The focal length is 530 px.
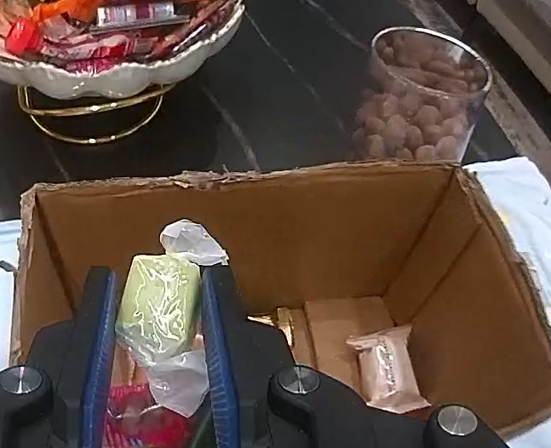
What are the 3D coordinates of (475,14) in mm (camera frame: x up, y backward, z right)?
(546, -1299, 581)

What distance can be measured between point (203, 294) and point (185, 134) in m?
0.380

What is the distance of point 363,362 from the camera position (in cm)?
33.1

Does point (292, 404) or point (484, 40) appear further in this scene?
point (484, 40)

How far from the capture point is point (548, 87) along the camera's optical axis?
1.064m

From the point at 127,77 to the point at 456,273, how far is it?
0.267m

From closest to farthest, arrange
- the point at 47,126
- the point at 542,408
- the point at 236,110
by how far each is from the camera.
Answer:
the point at 542,408 → the point at 47,126 → the point at 236,110

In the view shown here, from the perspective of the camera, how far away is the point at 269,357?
9.3cm

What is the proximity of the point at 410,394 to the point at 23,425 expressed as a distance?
11.32 inches

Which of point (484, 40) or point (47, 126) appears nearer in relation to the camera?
point (47, 126)

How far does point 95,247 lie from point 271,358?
0.201 m

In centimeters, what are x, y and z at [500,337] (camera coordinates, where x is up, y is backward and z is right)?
(-6.2, -25.5, 12.0)

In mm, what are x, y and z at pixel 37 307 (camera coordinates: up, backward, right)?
(-40, -215, -104)

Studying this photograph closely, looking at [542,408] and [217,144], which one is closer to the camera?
[542,408]

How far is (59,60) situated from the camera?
0.392m

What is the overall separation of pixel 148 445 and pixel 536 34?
45.59 inches

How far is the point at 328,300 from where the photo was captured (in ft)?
1.217

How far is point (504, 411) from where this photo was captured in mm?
248

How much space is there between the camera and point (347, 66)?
58.0 cm

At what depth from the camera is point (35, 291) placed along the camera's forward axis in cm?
21.6

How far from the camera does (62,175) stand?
428 mm

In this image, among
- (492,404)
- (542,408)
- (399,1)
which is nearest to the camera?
(542,408)

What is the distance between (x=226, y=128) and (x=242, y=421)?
0.432 metres
